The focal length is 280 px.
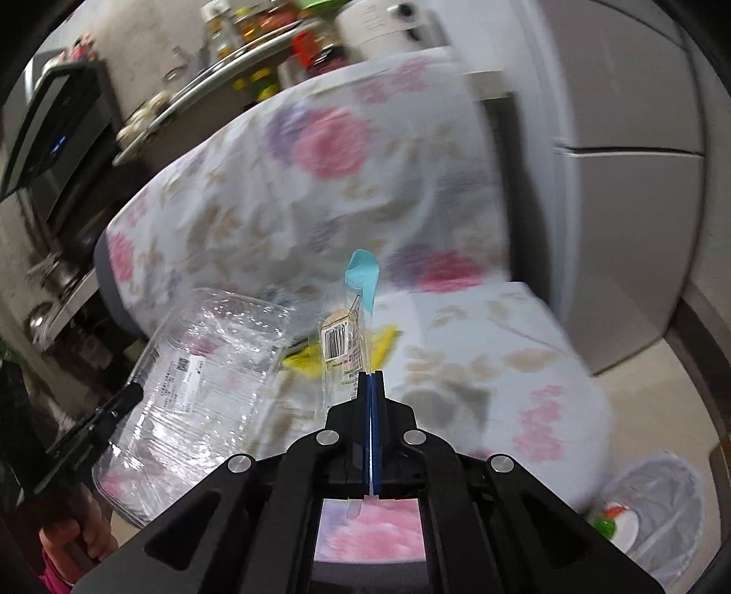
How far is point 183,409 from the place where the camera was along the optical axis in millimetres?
363

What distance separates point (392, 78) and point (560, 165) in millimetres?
276

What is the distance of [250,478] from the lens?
0.057 meters

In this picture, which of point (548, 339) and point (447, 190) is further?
point (447, 190)

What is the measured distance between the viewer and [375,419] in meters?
0.087

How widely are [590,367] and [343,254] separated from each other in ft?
2.270

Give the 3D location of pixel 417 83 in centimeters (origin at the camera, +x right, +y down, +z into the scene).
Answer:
(6.5, -30.0, 27.6)

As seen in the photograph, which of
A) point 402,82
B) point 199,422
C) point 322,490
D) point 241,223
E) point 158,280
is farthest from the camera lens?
point 158,280

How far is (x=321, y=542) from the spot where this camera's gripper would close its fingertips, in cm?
16.9

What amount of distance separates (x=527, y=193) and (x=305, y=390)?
0.520 m

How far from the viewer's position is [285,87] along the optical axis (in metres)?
0.528

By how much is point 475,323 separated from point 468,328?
0.010 m

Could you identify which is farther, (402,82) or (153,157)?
(153,157)

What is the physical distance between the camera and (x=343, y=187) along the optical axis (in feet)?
1.155

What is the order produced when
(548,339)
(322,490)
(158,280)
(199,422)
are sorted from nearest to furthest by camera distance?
(322,490) → (548,339) → (199,422) → (158,280)

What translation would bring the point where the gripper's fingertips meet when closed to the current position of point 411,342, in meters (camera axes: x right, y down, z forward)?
(0.052, 0.001, 0.207)

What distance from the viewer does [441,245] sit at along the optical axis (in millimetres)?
388

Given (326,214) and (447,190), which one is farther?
(326,214)

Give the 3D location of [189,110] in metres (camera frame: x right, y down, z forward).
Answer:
(-0.569, -0.645, 0.588)

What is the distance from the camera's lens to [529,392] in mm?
219

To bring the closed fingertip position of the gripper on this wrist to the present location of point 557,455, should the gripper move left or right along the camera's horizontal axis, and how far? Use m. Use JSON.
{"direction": "right", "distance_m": 0.148}

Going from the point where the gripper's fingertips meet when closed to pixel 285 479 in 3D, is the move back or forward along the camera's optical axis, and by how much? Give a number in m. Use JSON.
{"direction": "back", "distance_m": 0.072}

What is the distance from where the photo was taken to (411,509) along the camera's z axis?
0.183m

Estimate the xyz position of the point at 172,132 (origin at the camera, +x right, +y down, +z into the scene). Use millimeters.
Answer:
(-648, -598, 621)

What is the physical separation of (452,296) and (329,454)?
0.335m

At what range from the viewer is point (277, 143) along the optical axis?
332mm

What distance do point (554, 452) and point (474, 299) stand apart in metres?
0.225
